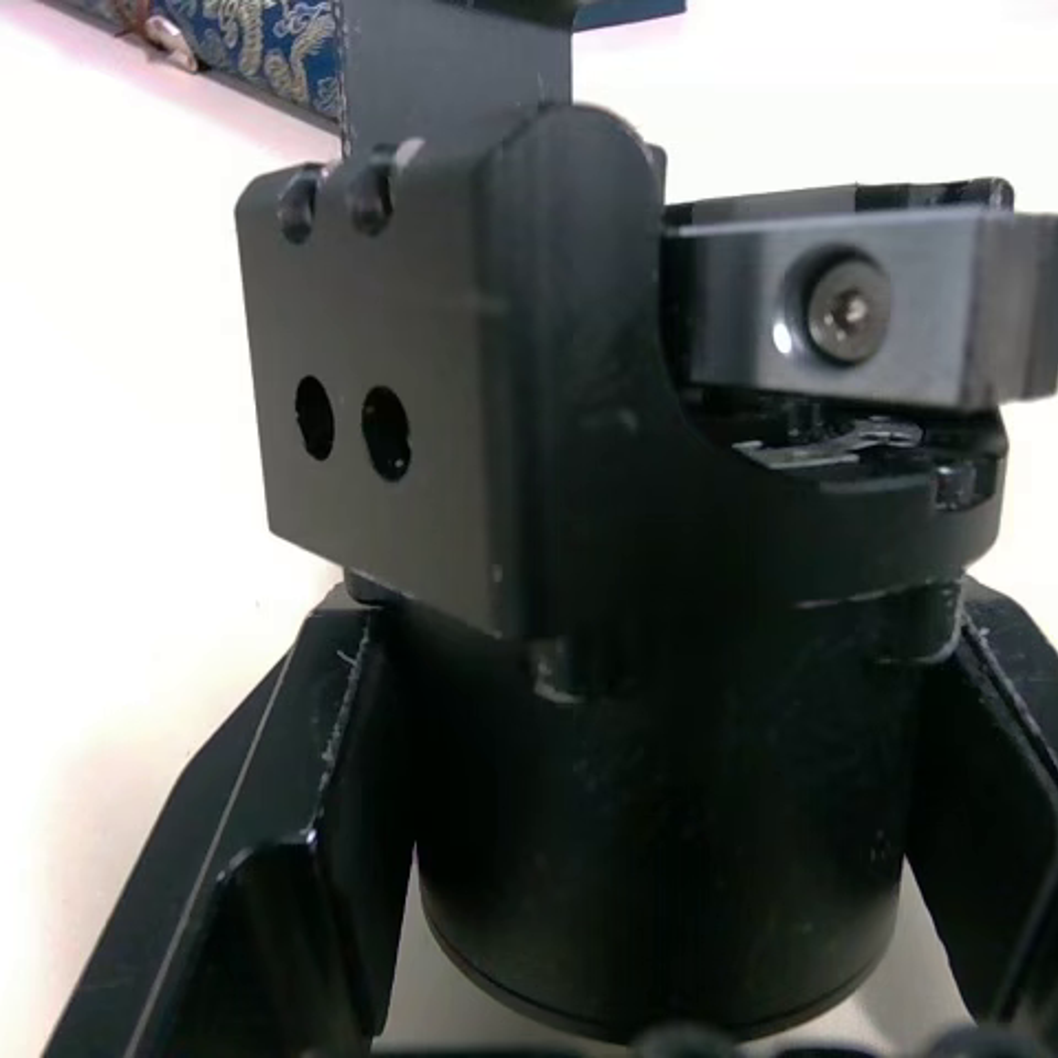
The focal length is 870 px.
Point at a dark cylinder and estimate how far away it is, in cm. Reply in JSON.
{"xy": [668, 847], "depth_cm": 6.7}
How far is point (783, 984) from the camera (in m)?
0.072
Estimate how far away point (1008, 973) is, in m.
0.064
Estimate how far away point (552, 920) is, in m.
0.071
